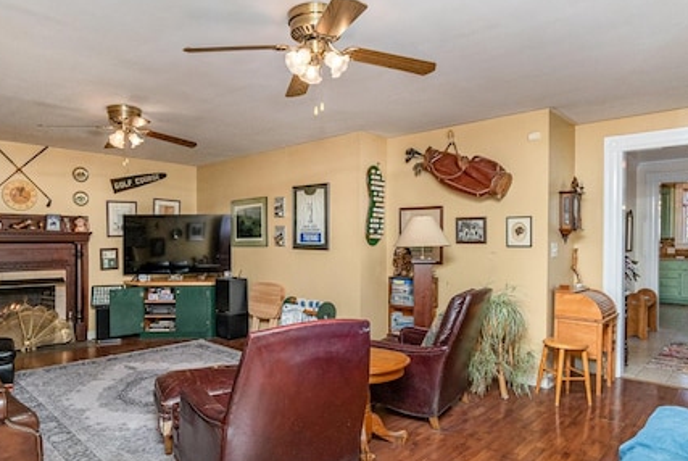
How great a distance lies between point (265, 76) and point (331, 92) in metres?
0.61

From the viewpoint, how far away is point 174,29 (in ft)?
8.74

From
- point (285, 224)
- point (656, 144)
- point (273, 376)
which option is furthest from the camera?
point (285, 224)

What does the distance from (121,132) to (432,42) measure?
2.66m

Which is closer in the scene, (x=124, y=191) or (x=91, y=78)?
(x=91, y=78)

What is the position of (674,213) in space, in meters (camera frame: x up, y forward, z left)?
(0.29, 9.52, -6.23)

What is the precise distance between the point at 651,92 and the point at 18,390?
5.68 meters

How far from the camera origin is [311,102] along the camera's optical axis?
162 inches

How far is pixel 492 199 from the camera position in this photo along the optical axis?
185 inches

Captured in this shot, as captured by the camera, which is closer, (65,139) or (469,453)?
(469,453)

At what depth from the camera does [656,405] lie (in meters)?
3.90

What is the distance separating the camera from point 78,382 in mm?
3979

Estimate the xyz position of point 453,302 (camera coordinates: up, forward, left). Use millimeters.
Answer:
(-509, 3358, -755)

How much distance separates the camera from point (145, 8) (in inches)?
95.2

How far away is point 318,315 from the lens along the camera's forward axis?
523 centimetres

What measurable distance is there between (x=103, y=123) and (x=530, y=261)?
432 cm

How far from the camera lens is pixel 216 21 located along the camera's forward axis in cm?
256

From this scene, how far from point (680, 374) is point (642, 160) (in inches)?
124

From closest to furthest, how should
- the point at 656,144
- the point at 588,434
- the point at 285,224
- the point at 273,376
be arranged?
the point at 273,376 → the point at 588,434 → the point at 656,144 → the point at 285,224

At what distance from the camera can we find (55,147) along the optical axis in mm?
5734

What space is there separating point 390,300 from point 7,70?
3.93 meters

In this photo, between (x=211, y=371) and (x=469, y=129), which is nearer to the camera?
(x=211, y=371)

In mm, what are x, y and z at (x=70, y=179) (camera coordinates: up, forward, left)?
(652, 5942, 3561)
